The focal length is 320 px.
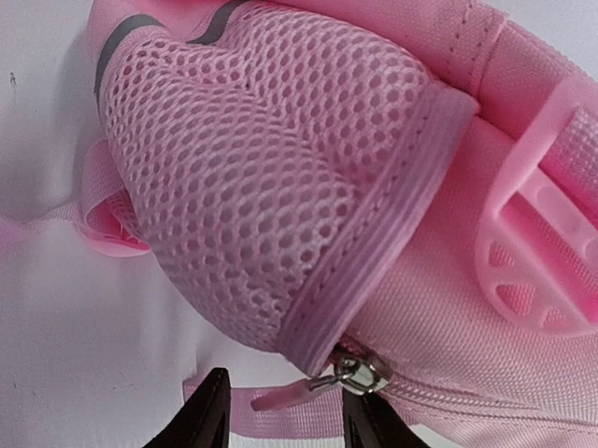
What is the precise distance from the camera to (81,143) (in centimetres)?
16.0

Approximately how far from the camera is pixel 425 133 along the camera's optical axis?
0.062m

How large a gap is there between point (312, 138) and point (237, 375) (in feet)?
0.492

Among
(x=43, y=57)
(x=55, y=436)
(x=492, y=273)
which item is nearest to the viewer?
(x=492, y=273)

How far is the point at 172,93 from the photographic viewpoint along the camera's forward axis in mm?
76

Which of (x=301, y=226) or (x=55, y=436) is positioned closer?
(x=301, y=226)

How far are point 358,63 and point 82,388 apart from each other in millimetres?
178

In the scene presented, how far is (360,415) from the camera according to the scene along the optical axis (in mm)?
71

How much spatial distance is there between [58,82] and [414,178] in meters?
0.223

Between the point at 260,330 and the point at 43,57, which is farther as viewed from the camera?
the point at 43,57

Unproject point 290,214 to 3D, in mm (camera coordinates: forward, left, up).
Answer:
(66, 0, 1)

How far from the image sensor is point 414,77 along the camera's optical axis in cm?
6.5

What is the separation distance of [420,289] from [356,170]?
1.15 inches

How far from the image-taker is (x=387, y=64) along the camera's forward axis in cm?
6.6

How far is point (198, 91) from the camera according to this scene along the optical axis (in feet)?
0.253

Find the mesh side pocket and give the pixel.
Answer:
(252, 205)

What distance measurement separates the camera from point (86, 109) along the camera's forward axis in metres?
0.168

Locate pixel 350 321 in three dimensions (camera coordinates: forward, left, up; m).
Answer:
(0.067, -0.013, -0.023)
